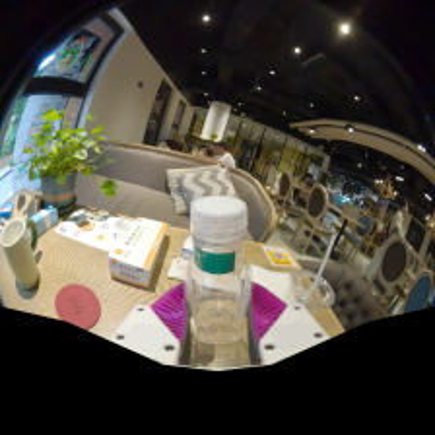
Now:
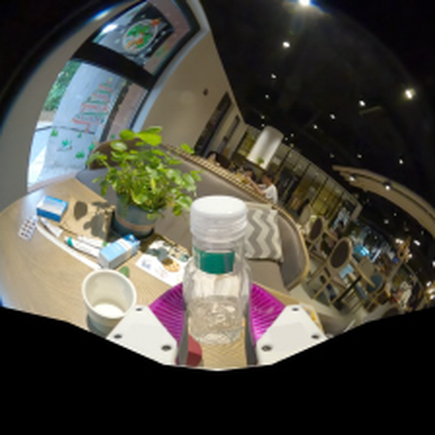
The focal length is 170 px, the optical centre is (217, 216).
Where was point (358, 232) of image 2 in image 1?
[333, 183]
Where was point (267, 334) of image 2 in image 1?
on the gripper
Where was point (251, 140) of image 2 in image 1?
[201, 120]
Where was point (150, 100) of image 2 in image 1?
[86, 106]
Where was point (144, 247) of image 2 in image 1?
[66, 216]
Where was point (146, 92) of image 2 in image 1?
[81, 100]
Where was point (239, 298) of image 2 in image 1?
moved
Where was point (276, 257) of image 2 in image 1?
hidden
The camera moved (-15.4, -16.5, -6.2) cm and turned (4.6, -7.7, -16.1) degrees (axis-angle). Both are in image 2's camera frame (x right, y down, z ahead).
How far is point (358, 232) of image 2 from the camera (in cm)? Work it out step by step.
Same point in image 1: (333, 183)
Lens distortion: too large to triangulate
Depth ~ 468.4 cm
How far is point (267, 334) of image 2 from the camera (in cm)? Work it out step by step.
Same point in image 1: it moves with the camera, so can't triangulate
Depth ~ 7.3 cm
